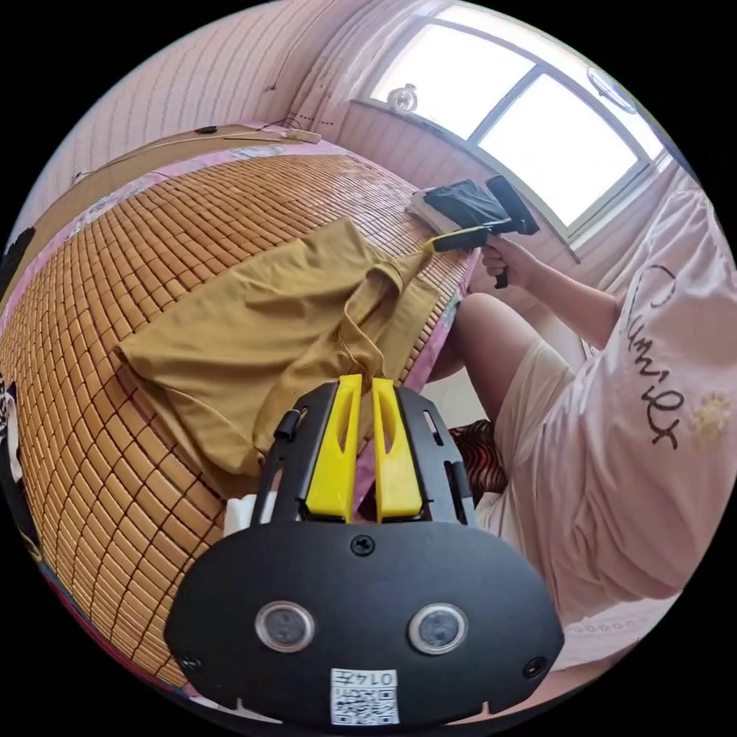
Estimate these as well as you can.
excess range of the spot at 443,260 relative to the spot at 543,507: 359 millimeters
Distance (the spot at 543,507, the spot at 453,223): 755 millimeters
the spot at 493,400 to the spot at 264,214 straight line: 603 millimeters
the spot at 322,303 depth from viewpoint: 304 millimeters
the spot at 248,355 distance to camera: 229 millimeters
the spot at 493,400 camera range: 388 millimeters
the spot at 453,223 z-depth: 561 millimeters
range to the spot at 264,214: 343 millimeters
